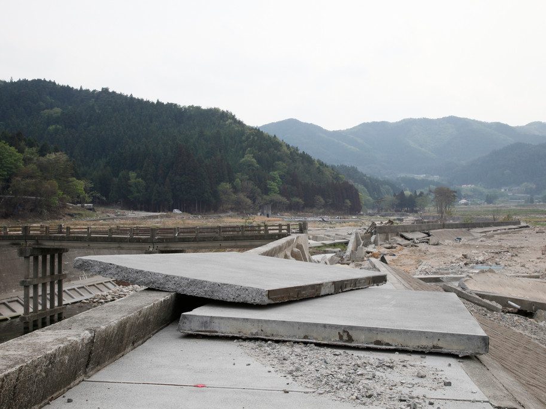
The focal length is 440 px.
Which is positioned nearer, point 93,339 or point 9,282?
point 93,339

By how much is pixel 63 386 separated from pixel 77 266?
2.35m

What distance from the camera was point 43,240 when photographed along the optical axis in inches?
1105

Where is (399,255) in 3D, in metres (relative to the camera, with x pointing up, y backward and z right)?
(-3.47, -30.01, 8.66)

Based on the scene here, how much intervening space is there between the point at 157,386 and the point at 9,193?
78.6m

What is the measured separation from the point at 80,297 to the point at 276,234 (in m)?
15.9

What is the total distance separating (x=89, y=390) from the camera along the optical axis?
10.4ft

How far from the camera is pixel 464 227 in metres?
62.1

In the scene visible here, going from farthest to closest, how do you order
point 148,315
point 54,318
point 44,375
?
point 54,318, point 148,315, point 44,375

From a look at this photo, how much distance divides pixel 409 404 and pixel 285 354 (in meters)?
1.29

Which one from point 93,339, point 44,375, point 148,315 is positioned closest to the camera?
point 44,375

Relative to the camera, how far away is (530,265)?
2276 centimetres

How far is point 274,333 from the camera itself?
4340 mm

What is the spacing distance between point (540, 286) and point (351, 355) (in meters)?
12.2

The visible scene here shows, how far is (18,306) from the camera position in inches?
1125

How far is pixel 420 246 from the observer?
3707 centimetres

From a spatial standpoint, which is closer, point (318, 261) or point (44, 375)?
point (44, 375)

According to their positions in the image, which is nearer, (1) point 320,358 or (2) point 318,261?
(1) point 320,358

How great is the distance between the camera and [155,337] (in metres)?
4.49

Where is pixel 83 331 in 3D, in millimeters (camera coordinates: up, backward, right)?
(-972, -3367, -1444)

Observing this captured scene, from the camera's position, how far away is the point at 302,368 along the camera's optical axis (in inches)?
144

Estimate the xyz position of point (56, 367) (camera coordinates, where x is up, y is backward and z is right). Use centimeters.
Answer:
(-110, -298, -146)

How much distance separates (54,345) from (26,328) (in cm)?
2523
